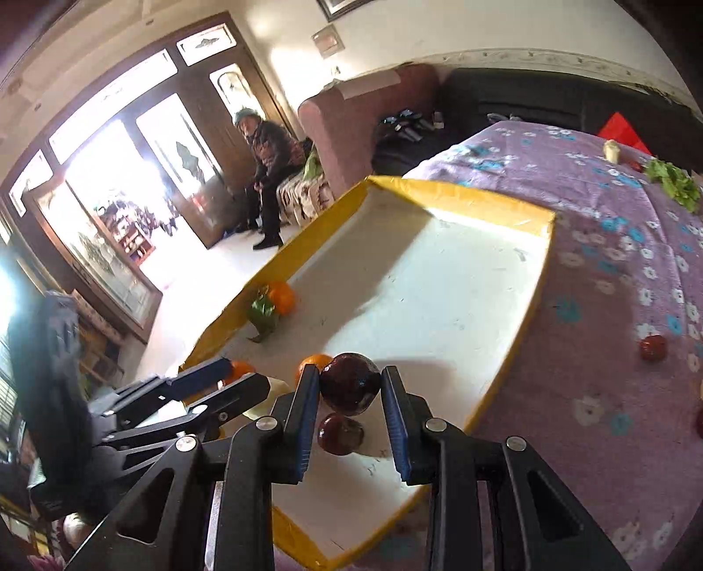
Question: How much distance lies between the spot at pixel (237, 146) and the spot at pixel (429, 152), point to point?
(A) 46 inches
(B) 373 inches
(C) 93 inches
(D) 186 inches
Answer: C

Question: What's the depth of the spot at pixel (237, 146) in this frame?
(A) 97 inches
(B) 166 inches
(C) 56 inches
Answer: A

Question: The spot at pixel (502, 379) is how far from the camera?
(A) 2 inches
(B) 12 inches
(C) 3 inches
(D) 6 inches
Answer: D

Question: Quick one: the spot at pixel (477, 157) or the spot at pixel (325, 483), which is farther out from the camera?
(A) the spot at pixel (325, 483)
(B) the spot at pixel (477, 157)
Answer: B

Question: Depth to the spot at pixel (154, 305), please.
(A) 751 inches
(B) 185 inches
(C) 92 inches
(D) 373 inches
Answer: C

